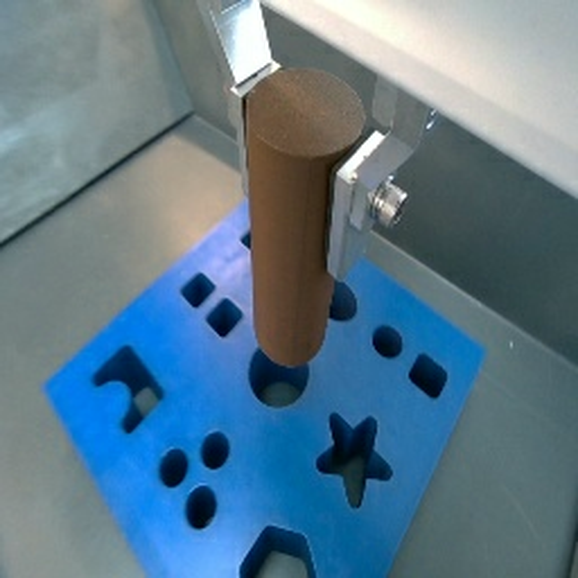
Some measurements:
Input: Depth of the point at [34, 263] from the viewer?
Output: 37.5 centimetres from the camera.
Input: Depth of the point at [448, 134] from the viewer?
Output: 31.0 centimetres from the camera.
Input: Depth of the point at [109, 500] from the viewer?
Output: 20.8 centimetres from the camera.
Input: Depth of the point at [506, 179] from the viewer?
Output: 29.2 centimetres from the camera.
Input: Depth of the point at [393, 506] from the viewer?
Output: 20.4 centimetres from the camera.
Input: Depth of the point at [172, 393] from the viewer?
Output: 24.2 centimetres from the camera.
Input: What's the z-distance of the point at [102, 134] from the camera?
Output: Around 44.9 centimetres.
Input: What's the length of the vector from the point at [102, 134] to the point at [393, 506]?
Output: ~45.5 centimetres
